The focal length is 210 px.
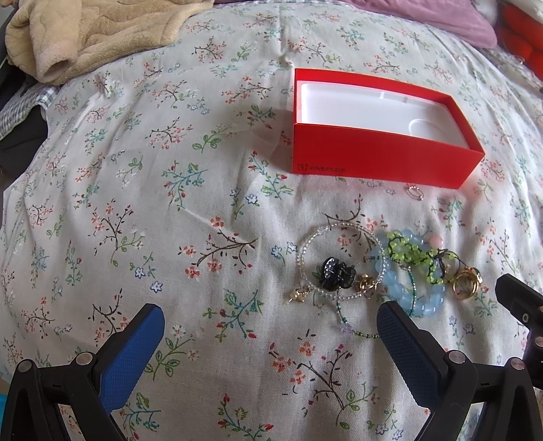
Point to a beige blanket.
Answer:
[85,37]

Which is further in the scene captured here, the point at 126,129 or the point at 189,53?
the point at 189,53

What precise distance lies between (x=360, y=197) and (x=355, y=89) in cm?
11.7

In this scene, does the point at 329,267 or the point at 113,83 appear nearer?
the point at 329,267

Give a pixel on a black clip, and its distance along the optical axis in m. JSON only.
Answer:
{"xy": [334, 273], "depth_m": 0.169}

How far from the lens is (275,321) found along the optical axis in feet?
0.53

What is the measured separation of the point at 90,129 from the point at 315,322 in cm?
42.3

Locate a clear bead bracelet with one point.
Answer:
(317, 237)

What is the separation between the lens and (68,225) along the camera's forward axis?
0.21 metres

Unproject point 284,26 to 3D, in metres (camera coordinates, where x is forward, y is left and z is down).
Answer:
(0.310, -0.021, -0.332)

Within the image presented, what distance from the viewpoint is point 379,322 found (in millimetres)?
101

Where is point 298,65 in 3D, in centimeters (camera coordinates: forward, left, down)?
(29.7, -3.7, -22.9)

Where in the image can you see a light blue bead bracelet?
(403, 288)

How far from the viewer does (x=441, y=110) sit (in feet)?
0.67

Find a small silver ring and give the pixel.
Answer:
[415,193]

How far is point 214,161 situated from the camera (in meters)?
0.22

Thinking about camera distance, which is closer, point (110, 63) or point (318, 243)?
point (318, 243)

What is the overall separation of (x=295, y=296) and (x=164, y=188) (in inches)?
5.95

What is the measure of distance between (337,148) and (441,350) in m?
0.16

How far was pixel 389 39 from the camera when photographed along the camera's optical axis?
302mm

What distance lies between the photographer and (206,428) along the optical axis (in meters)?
0.12

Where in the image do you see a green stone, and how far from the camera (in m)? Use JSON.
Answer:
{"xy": [431, 271], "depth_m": 0.168}

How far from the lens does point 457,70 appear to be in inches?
11.14
